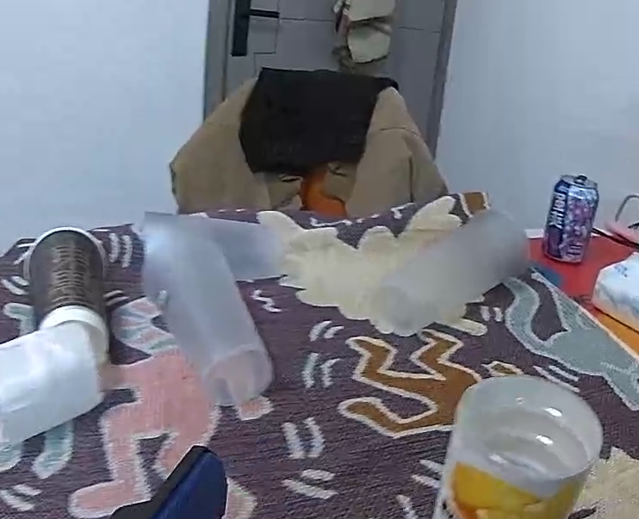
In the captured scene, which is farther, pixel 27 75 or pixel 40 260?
pixel 27 75

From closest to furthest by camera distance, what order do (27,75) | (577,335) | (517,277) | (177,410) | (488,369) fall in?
1. (177,410)
2. (488,369)
3. (577,335)
4. (517,277)
5. (27,75)

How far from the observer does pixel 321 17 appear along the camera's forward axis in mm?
1742

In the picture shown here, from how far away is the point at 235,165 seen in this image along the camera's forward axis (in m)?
1.17

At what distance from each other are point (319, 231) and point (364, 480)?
1.234 ft

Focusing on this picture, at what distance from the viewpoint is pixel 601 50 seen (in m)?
1.15

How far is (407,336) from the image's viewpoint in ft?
1.62

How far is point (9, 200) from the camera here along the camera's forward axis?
1686mm

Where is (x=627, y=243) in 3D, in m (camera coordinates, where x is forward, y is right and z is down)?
(0.756, 0.495, -0.034)

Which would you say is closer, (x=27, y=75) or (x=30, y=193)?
(x=27, y=75)

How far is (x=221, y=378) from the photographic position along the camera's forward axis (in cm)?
38.1

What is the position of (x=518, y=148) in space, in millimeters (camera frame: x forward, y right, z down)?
(1548, 606, -357)

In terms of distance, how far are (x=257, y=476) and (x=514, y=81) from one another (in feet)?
5.03

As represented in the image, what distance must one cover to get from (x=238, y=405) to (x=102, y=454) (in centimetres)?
11.5

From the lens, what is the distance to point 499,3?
1553mm

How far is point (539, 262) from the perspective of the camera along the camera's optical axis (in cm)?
67.8

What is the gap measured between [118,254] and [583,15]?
127.9cm

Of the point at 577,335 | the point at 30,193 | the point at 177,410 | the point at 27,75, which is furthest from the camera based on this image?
the point at 30,193

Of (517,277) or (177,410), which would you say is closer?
(177,410)

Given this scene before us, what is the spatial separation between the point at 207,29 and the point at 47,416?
1597 millimetres

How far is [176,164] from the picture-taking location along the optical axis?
118.2 centimetres

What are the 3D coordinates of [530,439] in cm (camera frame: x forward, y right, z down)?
(18.9, 8.2, 7.2)

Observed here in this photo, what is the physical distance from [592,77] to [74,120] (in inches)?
63.84
